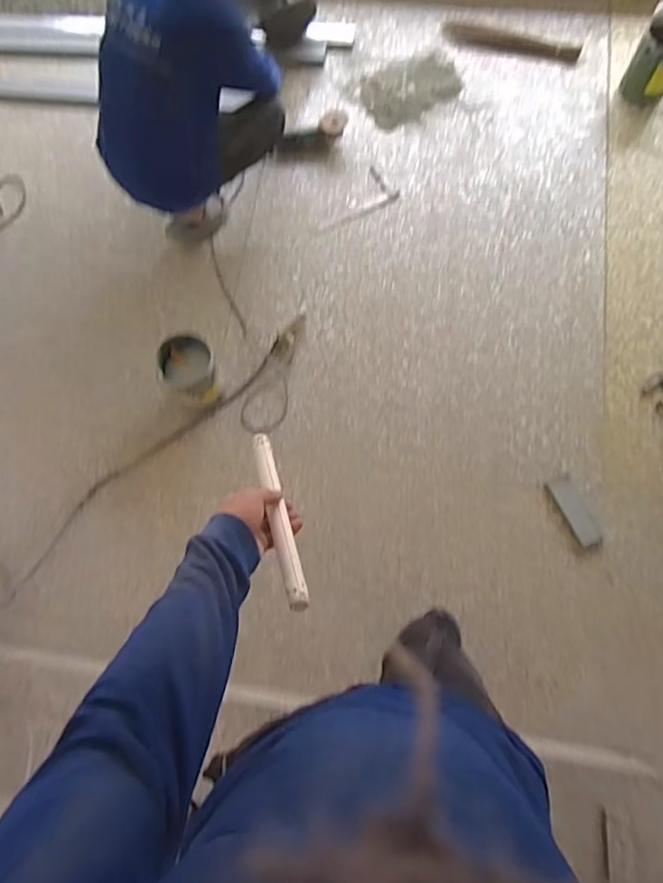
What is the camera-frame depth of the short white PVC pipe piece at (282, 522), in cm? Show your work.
Opposite edges: (257, 433), (301, 611)
Physical size across the view ≈ 23.1 cm
Apparent size = √((301 − 257)² + (611 − 433)²) = 183 px
Focal length ≈ 540 px
Distance = focal length × physical size ÷ apparent size = 540 × 23.1 ÷ 183 = 68.2 cm
